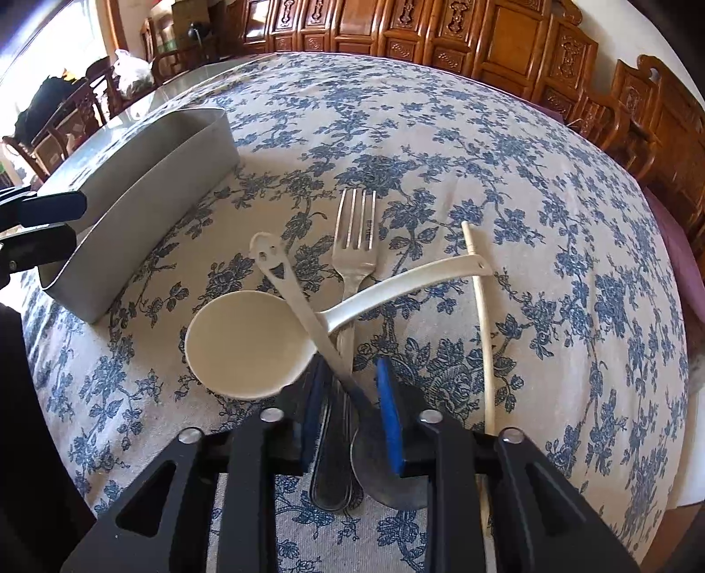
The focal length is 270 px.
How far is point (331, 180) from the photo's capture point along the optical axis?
19.9 cm

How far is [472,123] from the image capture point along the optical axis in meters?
0.268

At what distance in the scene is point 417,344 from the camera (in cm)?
13.6

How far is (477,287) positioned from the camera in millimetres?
150

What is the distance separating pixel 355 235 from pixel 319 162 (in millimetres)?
92

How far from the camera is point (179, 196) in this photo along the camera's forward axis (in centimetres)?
17.0

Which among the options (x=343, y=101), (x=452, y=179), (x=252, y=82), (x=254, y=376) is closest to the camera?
(x=254, y=376)

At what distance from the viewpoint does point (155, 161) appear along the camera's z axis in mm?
217

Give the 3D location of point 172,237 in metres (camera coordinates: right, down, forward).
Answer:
(-0.138, -0.047, 0.174)

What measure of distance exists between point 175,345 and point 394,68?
58.7 cm

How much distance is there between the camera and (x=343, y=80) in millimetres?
337

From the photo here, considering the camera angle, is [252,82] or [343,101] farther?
[252,82]

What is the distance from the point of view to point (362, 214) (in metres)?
0.179

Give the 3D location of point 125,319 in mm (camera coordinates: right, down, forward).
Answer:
(-157, 15, 140)

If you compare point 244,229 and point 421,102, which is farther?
point 421,102

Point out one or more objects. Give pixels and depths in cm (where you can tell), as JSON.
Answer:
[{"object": "fork", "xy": [355, 247], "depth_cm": 16.4}, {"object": "white ladle", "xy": [247, 344], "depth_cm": 11.6}, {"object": "chopstick", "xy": [485, 318], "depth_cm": 14.0}, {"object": "smiley-handled metal spoon", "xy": [282, 273]}]

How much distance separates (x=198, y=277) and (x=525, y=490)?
0.627 feet

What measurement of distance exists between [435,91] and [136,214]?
0.437 metres
